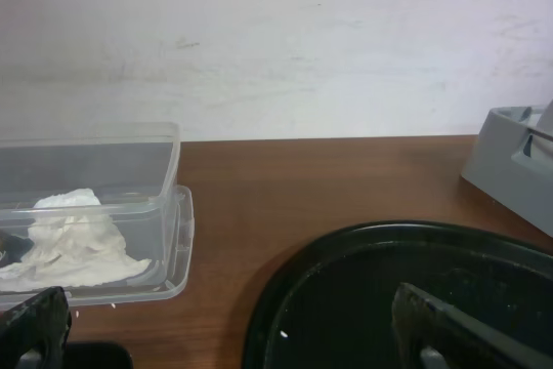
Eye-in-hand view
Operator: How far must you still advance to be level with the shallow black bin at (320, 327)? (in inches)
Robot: 5.0 in
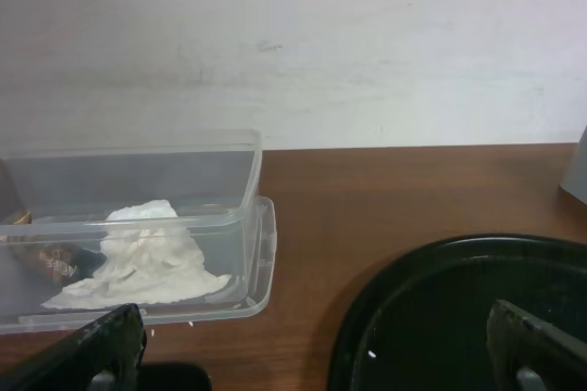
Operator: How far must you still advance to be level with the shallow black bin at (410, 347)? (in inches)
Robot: 5.0 in
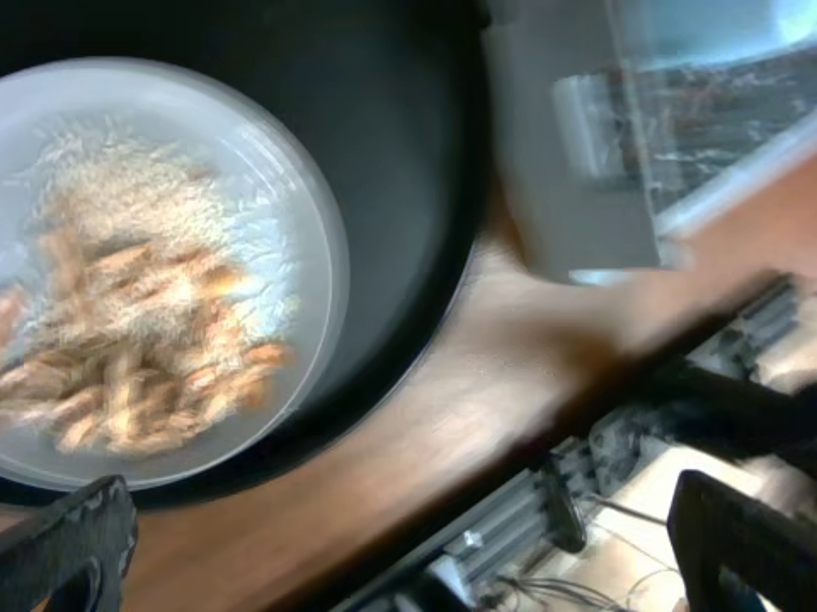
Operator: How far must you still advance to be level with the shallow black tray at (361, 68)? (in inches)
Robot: 10.0 in
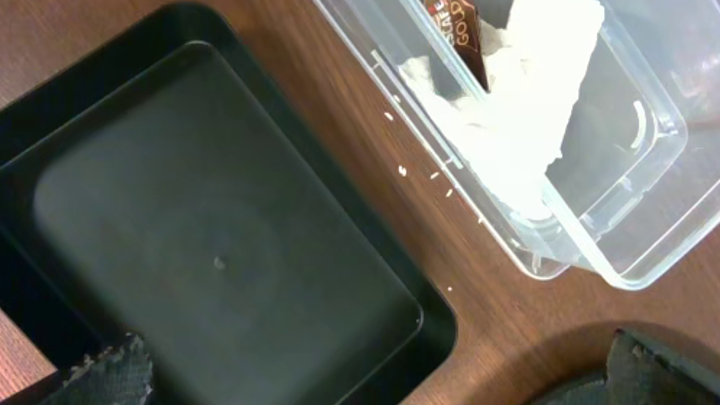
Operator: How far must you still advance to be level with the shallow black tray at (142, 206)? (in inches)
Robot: 7.5 in
